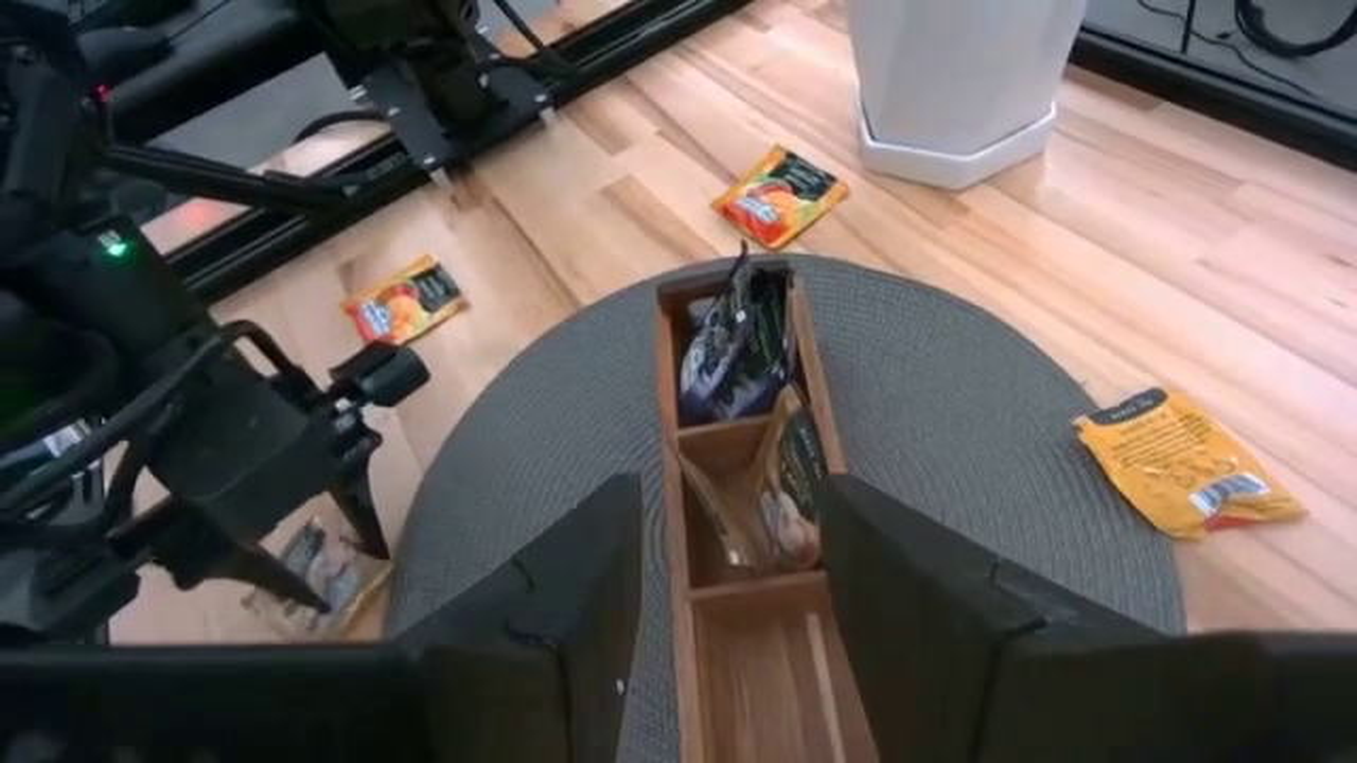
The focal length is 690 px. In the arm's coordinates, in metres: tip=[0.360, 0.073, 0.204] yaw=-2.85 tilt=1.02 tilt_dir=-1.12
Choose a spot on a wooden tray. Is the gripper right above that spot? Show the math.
Wooden tray: pixel (770, 706)
Spot straight below the gripper: (832, 738)
Offset right in the image ≈ -0.023 m
Offset up in the image ≈ 0.012 m
Image right, in the arm's axes = (cos(yaw), sin(yaw)) = (cos(-2.85), sin(-2.85)) = (-0.958, -0.287)
Image up, in the arm's axes = (-sin(yaw), cos(yaw)) = (0.287, -0.958)
Move = offset right × image right + offset up × image up = -0.023 × (-0.958, -0.287) + 0.012 × (0.287, -0.958) = (0.025, -0.005) m
New position = tip + move = (0.360, 0.073) + (0.025, -0.005) = (0.385, 0.068) m
Length of the move = √(0.025² + (-0.005)²) = 0.025 m
Lined up (within 0.02 m)? 0.025 ≥ 0.02, so no
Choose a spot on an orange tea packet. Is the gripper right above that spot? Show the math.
Orange tea packet: pixel (1190, 477)
Spot straight below the gripper: (832, 738)
Offset right in the image ≈ 0.165 m
Offset up in the image ≈ 0.095 m
Image right, in the arm's axes = (cos(yaw), sin(yaw)) = (cos(-2.85), sin(-2.85)) = (-0.958, -0.287)
Image up, in the arm's axes = (-sin(yaw), cos(yaw)) = (0.287, -0.958)
Move = offset right × image right + offset up × image up = 0.165 × (-0.958, -0.287) + 0.095 × (0.287, -0.958) = (-0.131, -0.138) m
New position = tip + move = (0.360, 0.073) + (-0.131, -0.138) = (0.229, -0.065) m
Length of the move = √((-0.131)² + (-0.138)²) = 0.190 m
Lined up (within 0.02 m)? 0.190 ≥ 0.02, so no
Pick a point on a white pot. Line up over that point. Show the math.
White pot: pixel (959, 60)
Spot straight below the gripper: (832, 738)
Offset right in the image ≈ 0.118 m
Offset up in the image ≈ 0.320 m
Image right, in the arm's axes = (cos(yaw), sin(yaw)) = (cos(-2.85), sin(-2.85)) = (-0.958, -0.287)
Image up, in the arm's axes = (-sin(yaw), cos(yaw)) = (0.287, -0.958)
Move = offset right × image right + offset up × image up = 0.118 × (-0.958, -0.287) + 0.320 × (0.287, -0.958) = (-0.021, -0.340) m
New position = tip + move = (0.360, 0.073) + (-0.021, -0.340) = (0.339, -0.267) m
Length of the move = √((-0.021)² + (-0.340)²) = 0.341 m
Already lined up (within 0.02 m)? 0.341 ≥ 0.02, so no
